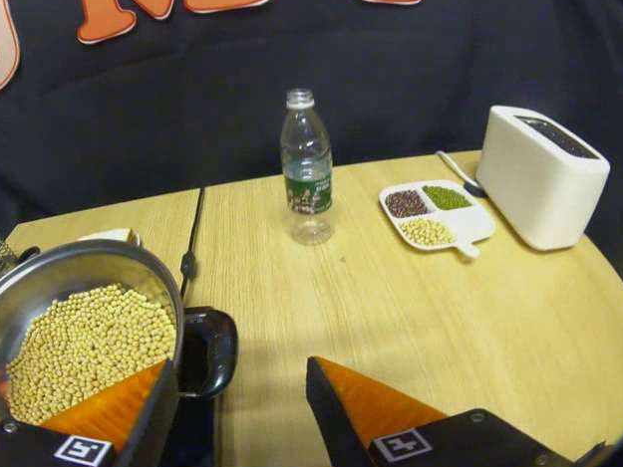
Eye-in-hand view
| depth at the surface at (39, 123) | 0.439m. |
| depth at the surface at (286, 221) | 0.496m. |
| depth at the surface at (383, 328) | 0.331m. |
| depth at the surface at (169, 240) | 0.476m. |
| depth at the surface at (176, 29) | 0.404m. |
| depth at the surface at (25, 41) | 0.300m. |
